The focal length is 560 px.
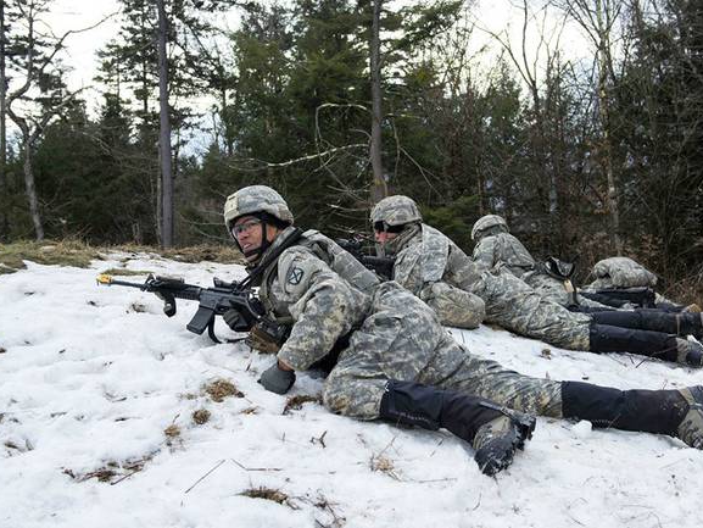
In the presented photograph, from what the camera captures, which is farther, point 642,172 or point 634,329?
point 642,172

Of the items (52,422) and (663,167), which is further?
(663,167)

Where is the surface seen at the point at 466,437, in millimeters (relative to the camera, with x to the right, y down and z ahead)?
(637, 961, 3086)

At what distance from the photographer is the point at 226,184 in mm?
17954

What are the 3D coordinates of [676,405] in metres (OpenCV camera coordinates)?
(1.97, 0.86, 3.34)

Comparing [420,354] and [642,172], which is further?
[642,172]

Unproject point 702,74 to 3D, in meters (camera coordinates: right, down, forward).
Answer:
(9.51, -5.12, 14.94)

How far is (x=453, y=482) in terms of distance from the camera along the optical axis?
8.91 ft

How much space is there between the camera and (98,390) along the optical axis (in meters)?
3.59

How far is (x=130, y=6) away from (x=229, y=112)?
4.06 metres

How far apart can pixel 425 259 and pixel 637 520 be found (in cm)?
387

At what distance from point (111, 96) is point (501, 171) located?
66.8 ft

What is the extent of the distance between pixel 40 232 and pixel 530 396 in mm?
22242

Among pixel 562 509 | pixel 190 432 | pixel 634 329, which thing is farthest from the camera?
pixel 634 329

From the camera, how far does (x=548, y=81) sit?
51.3ft

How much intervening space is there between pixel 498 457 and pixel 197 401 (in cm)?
182

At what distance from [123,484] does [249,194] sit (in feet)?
7.10

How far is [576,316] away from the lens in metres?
5.99

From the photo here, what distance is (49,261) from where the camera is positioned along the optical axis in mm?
7112

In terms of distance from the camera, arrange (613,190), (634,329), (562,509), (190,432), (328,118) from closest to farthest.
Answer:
(562,509) < (190,432) < (634,329) < (613,190) < (328,118)

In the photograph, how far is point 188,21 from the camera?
17.2 metres

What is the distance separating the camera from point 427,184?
1727 cm

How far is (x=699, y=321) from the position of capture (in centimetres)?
587
